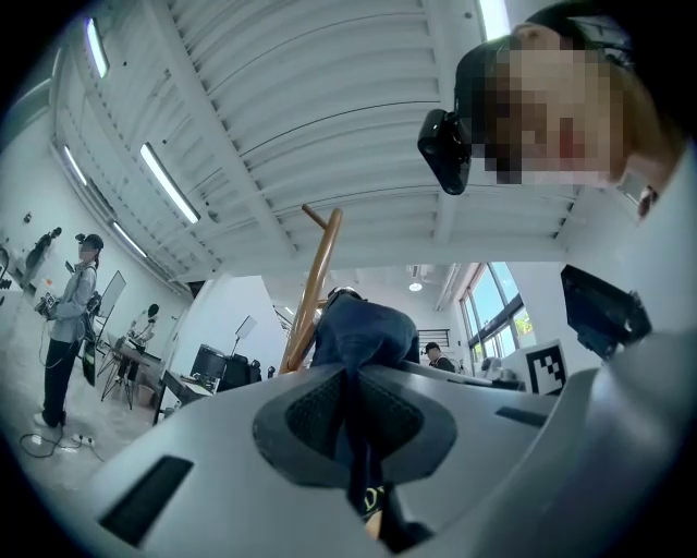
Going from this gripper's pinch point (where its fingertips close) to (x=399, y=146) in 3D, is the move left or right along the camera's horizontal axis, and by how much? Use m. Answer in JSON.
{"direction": "right", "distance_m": 0.440}

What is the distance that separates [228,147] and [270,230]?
102.9cm

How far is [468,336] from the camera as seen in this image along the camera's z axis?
522.4cm

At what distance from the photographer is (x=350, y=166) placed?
130.9cm

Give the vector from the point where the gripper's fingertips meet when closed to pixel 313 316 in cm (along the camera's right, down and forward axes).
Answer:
(-6.3, 0.3, 15.0)

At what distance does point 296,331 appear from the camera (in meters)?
0.238

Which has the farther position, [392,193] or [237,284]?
[237,284]

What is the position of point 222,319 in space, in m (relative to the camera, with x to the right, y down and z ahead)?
(-2.441, 0.750, 2.739)

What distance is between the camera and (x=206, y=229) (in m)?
2.187

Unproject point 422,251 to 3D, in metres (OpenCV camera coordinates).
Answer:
(0.866, -0.354, 1.799)

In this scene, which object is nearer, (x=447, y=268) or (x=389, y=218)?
(x=389, y=218)

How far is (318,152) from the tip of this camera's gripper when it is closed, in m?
1.715

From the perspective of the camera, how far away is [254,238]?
225.5cm

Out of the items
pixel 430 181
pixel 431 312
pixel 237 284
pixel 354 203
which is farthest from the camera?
pixel 431 312

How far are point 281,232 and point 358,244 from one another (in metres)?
1.019

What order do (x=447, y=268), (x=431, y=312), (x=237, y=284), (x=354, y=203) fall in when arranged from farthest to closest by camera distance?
1. (x=431, y=312)
2. (x=447, y=268)
3. (x=237, y=284)
4. (x=354, y=203)

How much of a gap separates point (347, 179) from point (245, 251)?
82.10 inches

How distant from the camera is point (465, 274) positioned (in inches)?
189.79

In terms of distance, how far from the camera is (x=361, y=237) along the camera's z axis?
6.652ft

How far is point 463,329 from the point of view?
5.450 metres

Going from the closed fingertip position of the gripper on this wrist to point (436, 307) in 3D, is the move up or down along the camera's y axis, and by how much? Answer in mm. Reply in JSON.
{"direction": "down", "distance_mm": 1116}

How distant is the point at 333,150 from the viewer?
4.100 feet

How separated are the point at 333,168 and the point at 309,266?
1.235 meters

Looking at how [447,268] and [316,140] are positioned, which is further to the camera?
[447,268]

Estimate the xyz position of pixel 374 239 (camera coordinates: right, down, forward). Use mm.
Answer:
(337, -536, 2026)

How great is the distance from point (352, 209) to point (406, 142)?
0.868 meters

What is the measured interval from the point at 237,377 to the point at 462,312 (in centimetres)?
753.5
